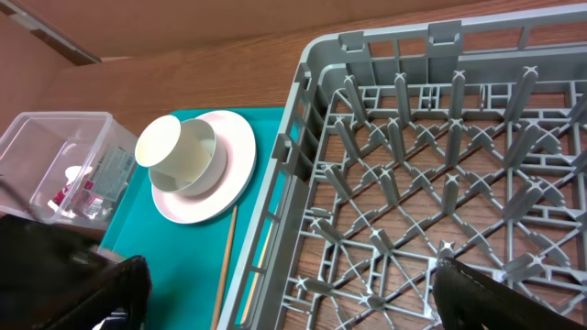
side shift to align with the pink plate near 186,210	Left: 15 centimeters.
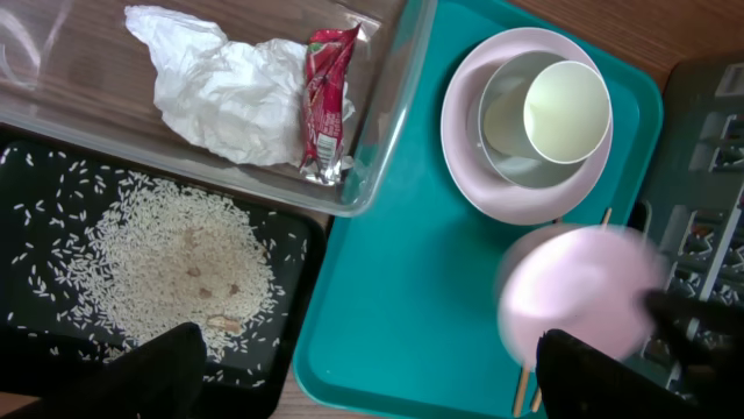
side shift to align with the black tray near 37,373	Left: 28 centimeters.
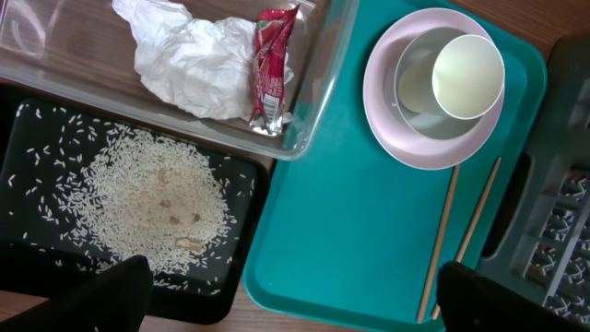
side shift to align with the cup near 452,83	Right: 15 centimeters.
